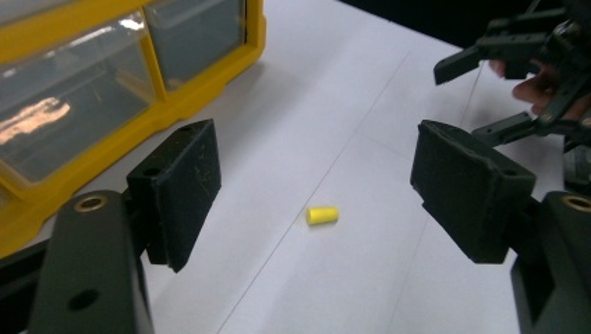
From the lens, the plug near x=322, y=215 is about 23.3 centimeters away.
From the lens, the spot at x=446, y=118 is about 33.9 centimeters away.
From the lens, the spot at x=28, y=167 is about 19.2 centimeters away.
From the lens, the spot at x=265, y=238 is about 22.6 centimeters away.
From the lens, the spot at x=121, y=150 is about 23.9 centimeters away.
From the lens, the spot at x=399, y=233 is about 24.4 centimeters away.
